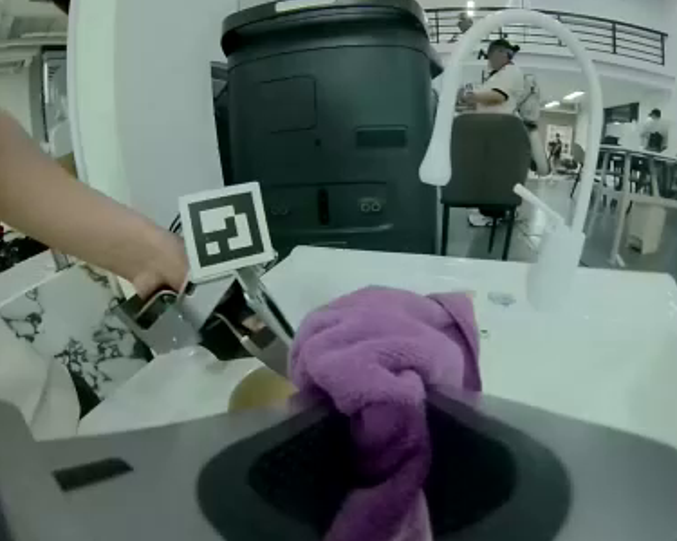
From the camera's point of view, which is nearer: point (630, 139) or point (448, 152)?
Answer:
Point (448, 152) is in front.
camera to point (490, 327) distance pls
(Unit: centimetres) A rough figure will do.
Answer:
Roughly 33 centimeters.
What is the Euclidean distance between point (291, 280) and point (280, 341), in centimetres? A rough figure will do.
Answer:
Somewhere around 21 centimeters.
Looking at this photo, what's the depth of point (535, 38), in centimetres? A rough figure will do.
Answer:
Its depth is about 266 centimeters.
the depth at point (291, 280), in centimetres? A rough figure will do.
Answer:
It's about 44 centimeters away.
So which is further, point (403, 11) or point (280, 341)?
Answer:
Point (403, 11) is the more distant one.
